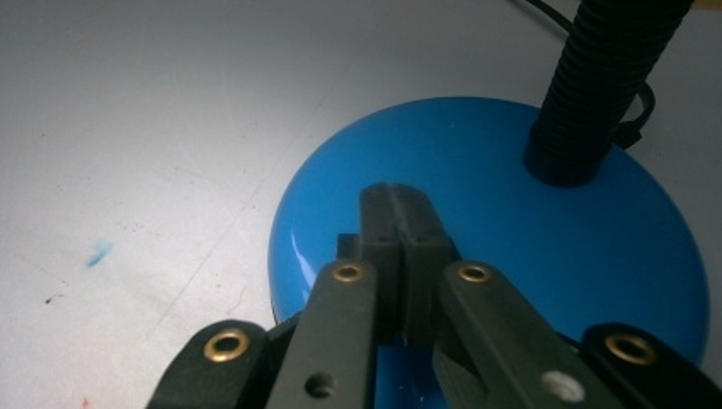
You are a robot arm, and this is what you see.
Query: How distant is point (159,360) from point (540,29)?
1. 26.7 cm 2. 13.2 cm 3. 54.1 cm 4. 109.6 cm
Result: 1. 26.7 cm
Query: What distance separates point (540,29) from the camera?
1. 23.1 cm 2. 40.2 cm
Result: 1. 23.1 cm
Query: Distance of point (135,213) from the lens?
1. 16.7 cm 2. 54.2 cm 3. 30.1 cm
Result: 1. 16.7 cm
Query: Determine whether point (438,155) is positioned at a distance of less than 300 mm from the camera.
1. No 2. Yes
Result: 2. Yes
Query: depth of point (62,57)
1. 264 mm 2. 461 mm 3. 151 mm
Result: 1. 264 mm
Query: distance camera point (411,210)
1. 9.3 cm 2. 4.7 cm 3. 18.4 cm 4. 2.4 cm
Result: 1. 9.3 cm
